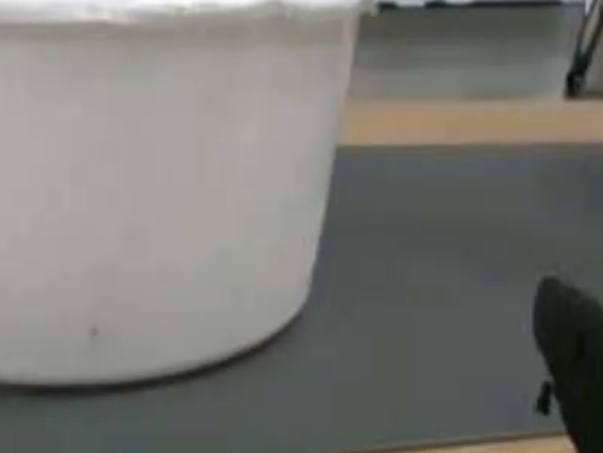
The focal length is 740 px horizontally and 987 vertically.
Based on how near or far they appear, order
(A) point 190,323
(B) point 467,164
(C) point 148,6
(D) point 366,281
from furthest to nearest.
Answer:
(B) point 467,164 > (D) point 366,281 > (A) point 190,323 > (C) point 148,6

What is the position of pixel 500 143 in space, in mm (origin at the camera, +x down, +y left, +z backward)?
(-55, -176, -707)

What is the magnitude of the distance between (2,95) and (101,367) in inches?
3.12

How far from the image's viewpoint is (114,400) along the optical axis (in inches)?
9.99

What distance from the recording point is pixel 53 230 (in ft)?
0.743

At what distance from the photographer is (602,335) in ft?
0.385

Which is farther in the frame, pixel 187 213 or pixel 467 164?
pixel 467 164

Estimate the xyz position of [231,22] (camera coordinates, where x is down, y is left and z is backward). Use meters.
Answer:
(-0.046, 0.022, -0.227)

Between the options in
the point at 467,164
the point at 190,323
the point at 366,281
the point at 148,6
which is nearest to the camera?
the point at 148,6

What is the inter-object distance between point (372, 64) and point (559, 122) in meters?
2.463

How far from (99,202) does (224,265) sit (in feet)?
0.178

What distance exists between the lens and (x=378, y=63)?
3.266 metres

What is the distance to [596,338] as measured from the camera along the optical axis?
118mm

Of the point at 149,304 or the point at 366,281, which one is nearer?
the point at 149,304

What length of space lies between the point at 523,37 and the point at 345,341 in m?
3.338

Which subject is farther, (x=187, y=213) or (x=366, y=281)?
(x=366, y=281)

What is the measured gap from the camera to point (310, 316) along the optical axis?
332 millimetres

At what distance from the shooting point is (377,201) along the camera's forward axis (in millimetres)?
513

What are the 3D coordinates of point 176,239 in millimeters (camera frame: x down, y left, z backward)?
(3, 43, -249)

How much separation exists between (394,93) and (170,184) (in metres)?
3.132

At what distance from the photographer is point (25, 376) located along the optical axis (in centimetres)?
24.0

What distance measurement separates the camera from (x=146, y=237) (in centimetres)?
24.2

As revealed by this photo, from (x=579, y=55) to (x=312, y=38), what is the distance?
2335 millimetres
